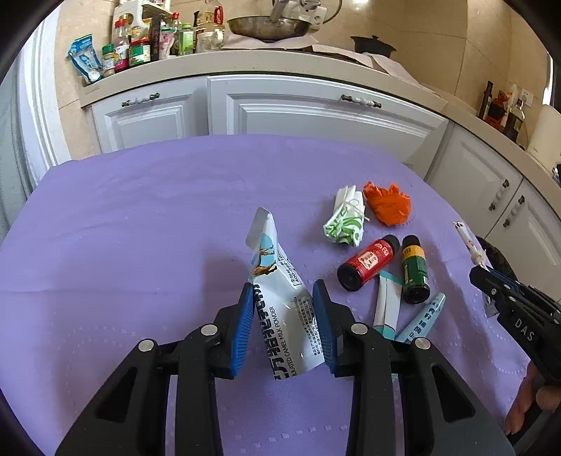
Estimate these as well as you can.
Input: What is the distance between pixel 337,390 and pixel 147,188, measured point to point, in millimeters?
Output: 282 mm.
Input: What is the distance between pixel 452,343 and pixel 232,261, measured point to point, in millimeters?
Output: 202 mm.
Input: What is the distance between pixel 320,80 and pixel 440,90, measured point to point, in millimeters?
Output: 689 mm.
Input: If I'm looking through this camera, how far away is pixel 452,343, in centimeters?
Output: 12.2 cm.
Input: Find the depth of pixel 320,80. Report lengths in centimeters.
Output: 42.8 cm.
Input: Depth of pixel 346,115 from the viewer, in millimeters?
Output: 506 mm.
